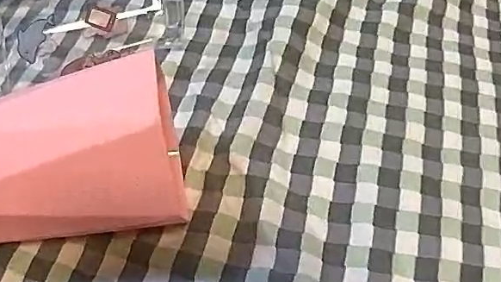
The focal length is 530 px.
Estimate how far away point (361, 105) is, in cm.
24.6
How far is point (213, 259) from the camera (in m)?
0.20
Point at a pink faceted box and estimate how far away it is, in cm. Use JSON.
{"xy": [76, 153], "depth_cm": 16.3}
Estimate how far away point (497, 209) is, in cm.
20.7
